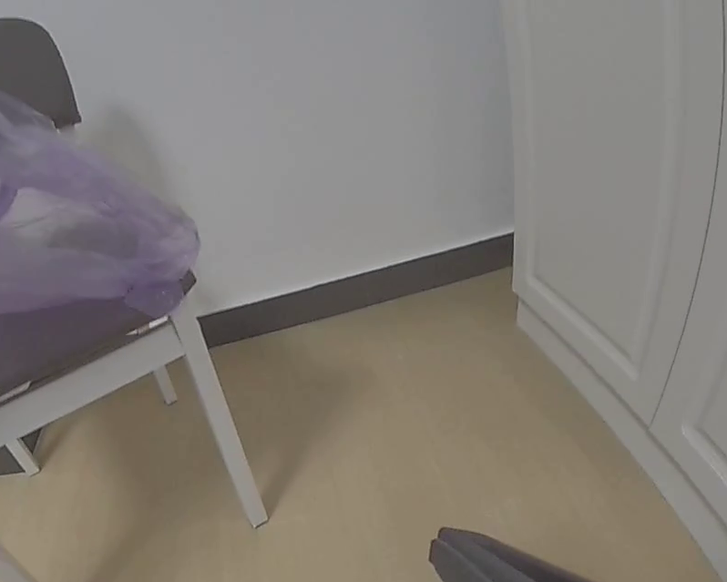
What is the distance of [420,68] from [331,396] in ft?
2.173

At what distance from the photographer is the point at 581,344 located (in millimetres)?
778

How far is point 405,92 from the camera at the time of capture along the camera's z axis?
93.5cm

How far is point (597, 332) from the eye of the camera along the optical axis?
0.737 metres

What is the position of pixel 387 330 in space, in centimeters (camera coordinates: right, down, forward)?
(5.4, 8.4, 105.2)

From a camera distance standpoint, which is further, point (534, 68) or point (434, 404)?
point (434, 404)

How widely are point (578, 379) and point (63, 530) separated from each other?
932mm

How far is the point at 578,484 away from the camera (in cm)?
68.4

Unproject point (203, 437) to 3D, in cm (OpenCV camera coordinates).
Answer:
(-28.8, 27.6, 82.2)

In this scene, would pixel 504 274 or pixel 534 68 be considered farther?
pixel 504 274

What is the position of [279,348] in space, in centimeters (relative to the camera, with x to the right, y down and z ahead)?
(-18.2, 12.6, 103.2)

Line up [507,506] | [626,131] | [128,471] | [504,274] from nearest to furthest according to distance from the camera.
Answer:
[626,131]
[507,506]
[128,471]
[504,274]

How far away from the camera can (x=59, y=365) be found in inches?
14.33

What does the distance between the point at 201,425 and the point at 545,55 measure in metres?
0.849

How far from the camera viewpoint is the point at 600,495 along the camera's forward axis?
662 millimetres

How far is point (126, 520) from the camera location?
2.168 feet

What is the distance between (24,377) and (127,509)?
18.16 inches

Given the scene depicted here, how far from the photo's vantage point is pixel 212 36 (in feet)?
2.535

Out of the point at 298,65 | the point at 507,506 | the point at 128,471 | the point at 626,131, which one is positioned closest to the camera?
the point at 626,131

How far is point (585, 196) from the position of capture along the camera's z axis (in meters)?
0.683

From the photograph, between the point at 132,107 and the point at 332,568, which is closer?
the point at 332,568

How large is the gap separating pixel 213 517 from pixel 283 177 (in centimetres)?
64.9

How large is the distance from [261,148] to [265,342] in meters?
0.430
